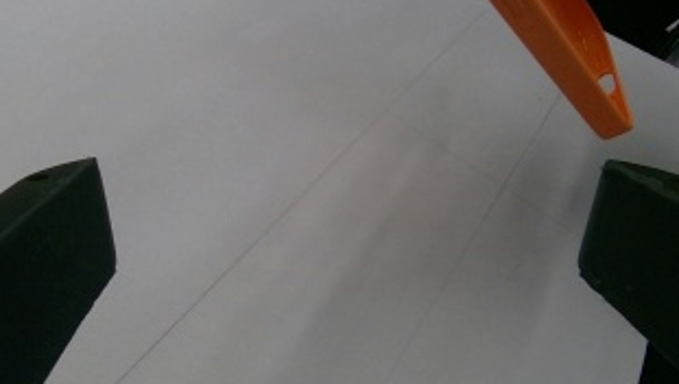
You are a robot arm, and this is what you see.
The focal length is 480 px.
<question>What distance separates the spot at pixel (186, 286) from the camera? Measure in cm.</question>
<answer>22.1 cm.</answer>
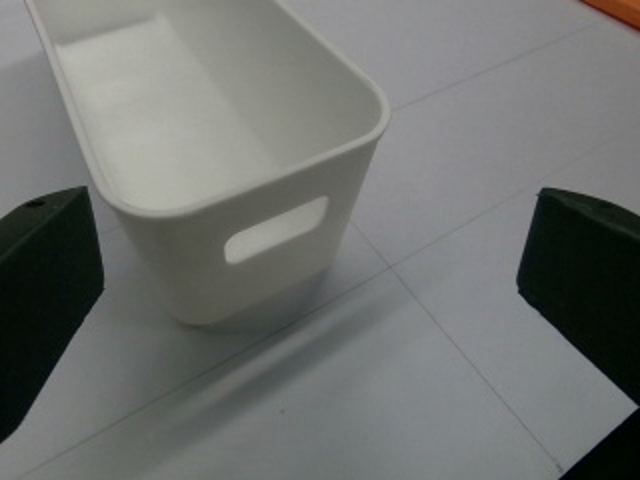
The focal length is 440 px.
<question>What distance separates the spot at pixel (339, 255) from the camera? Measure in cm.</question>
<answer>22.3 cm.</answer>
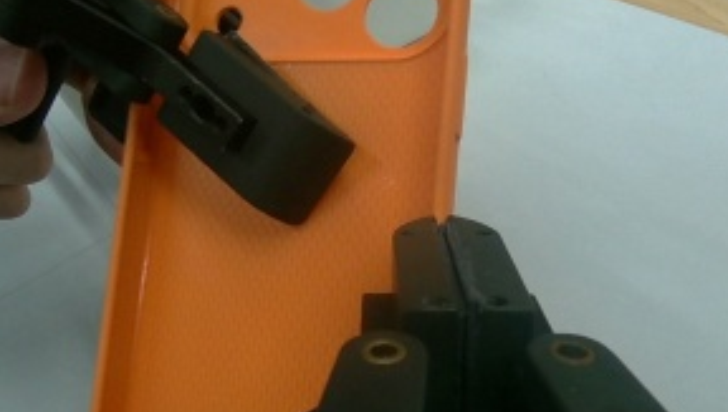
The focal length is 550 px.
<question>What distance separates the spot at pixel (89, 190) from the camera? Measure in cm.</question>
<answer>35.0 cm.</answer>
